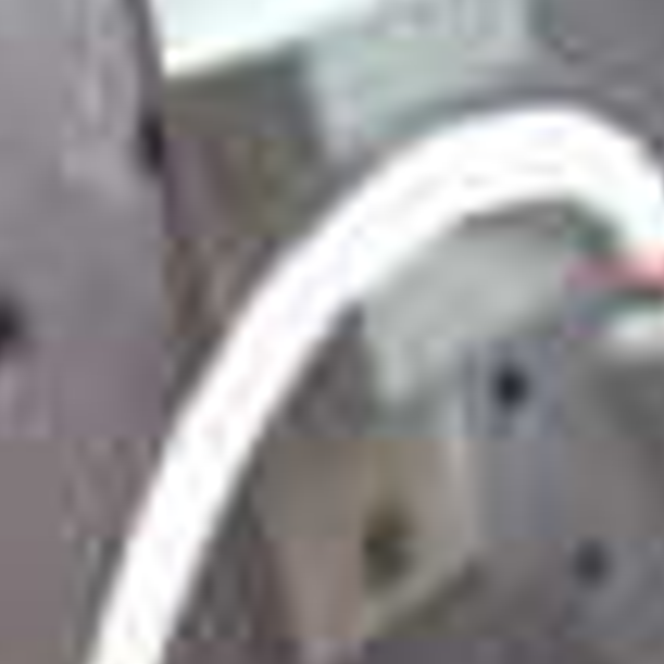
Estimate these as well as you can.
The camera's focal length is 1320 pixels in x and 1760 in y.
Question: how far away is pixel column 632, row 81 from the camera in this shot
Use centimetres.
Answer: Somewhere near 18.1 cm.

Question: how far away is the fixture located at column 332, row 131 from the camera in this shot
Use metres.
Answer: Maybe 0.116 m.

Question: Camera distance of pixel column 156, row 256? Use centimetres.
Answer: It's roughly 13.8 cm from the lens.

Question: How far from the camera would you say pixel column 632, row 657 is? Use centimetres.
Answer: The depth is 18.3 cm.

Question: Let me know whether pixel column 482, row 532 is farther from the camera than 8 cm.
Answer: yes

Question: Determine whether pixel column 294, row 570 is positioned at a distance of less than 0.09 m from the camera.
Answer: no

